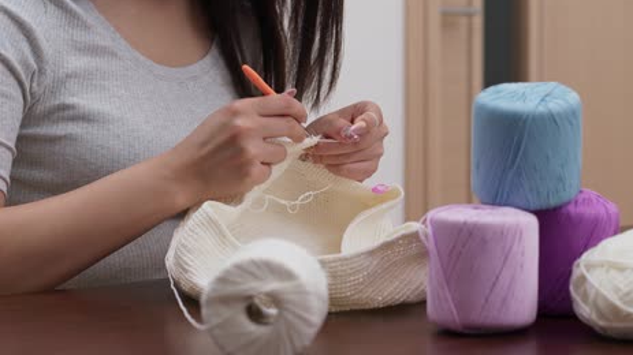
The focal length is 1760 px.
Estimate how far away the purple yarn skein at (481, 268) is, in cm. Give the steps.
Edge pixels: (481, 204), (481, 333)
Physical size ≈ 8.6 cm
Apparent size = 333 - 204 = 129 px
Distance = focal length * physical size / apparent size = 1760 * 8.6 / 129 = 117.3 cm
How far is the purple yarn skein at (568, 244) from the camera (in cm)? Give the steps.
Edge pixels: (572, 199), (571, 315)
Physical size ≈ 8.1 cm
Apparent size = sqrt((572 - 571)^2 + (315 - 199)^2) = 116 px
Distance = focal length * physical size / apparent size = 1760 * 8.1 / 116 = 122.9 cm
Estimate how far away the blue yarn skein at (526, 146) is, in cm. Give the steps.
Edge pixels: (527, 81), (527, 210)
Physical size ≈ 8.9 cm
Apparent size = 210 - 81 = 129 px
Distance = focal length * physical size / apparent size = 1760 * 8.9 / 129 = 121.4 cm
